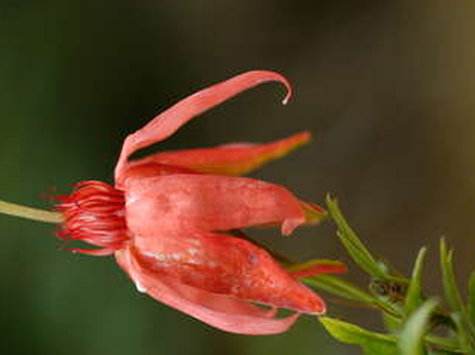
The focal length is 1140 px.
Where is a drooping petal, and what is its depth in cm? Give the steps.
Position in the image: (225, 269)
Edges: (132, 240), (322, 301)
Size in pixels = √((322 - 132)² + (301 - 240)²) = 200 px
Physical size ≈ 3.9 cm
Depth = focal length · physical size / size in pixels = 1140 · 3.9 / 200 = 22.2 cm
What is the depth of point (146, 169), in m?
0.241
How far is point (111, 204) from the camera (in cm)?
24.8
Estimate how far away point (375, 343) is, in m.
0.218
